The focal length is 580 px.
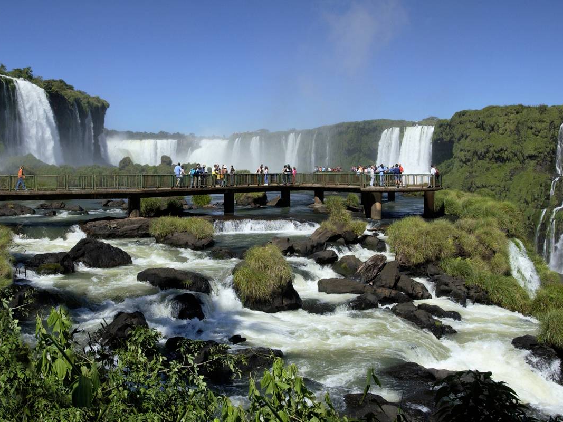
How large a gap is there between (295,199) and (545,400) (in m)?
32.7

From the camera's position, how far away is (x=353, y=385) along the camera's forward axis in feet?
39.4

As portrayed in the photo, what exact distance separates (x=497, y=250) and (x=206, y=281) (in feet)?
39.6

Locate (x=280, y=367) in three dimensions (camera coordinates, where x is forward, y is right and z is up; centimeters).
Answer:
(399, 0, -107)

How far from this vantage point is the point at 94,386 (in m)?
4.11

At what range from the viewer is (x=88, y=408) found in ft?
14.2

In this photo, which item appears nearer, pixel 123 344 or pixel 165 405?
pixel 165 405

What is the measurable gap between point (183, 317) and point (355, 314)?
4.93 m

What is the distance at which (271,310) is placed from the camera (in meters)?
17.0

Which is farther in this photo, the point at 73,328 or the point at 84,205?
the point at 84,205

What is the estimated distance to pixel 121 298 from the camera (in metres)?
16.3

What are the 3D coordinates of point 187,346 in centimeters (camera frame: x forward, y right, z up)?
(651, -105, -152)

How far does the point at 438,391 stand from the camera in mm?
4331

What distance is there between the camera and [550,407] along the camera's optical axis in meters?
12.1

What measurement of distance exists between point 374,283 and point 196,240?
798 cm

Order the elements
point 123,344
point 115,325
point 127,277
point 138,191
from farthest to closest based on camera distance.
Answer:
point 138,191 → point 127,277 → point 115,325 → point 123,344

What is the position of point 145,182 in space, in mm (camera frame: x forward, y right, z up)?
(29905, -6992, 1453)

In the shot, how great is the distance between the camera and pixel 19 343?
18.4 feet

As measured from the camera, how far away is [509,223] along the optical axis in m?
27.9

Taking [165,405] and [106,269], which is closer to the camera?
[165,405]

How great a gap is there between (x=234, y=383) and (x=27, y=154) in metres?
57.1

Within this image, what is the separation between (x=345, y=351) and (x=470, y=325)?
473cm

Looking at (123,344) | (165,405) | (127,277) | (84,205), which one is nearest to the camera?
(165,405)
